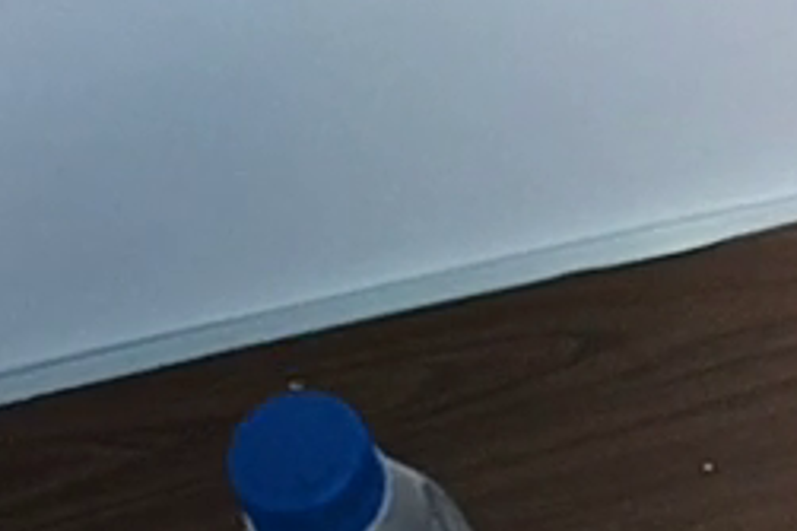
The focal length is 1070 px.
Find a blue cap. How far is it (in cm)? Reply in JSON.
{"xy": [306, 472], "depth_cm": 21.1}
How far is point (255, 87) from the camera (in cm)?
47.3
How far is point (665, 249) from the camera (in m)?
0.556
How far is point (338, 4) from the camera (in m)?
0.450
